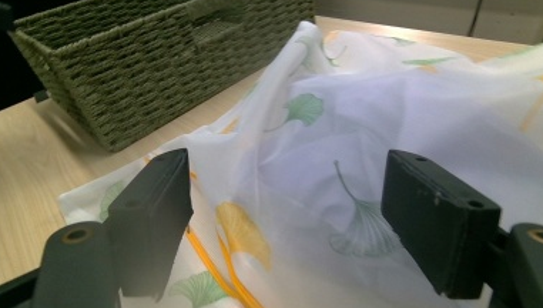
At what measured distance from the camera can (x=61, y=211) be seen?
0.29 m

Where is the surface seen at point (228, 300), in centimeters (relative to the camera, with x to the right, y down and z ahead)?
(-2.7, 9.1, 19.3)

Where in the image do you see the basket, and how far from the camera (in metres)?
[164,57], 0.348 metres

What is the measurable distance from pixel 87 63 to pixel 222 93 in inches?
6.72

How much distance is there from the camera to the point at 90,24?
494 millimetres

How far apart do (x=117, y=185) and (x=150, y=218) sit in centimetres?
27.1

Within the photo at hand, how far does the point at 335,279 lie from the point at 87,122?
0.998 ft

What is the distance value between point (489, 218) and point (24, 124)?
21.83 inches

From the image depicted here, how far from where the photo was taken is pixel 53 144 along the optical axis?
0.39 metres

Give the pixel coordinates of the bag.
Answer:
(357,143)

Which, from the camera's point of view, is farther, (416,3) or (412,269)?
(416,3)

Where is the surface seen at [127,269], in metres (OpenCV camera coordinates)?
(-0.033, 0.026, 0.069)

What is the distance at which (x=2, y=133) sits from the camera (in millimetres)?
427

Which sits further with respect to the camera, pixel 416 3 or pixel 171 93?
pixel 416 3

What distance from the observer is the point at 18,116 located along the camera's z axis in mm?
462

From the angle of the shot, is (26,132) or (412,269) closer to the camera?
(412,269)

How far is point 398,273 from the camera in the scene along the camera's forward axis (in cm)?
17.9

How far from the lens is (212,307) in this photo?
0.629 ft

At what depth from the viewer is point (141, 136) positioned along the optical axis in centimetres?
36.2
